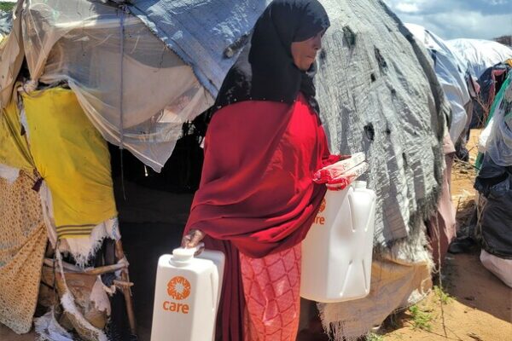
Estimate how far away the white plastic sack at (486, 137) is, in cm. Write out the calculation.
Endpoints: (491, 117), (482, 153)
Physical span ≈ 38.7 cm
Span in the image = √((491 - 482)² + (153 - 117)²) = 37 px
Focal length ≈ 520 px
Depth = focal length · physical span / span in the image = 520 · 38.7 / 37 = 543.9 cm
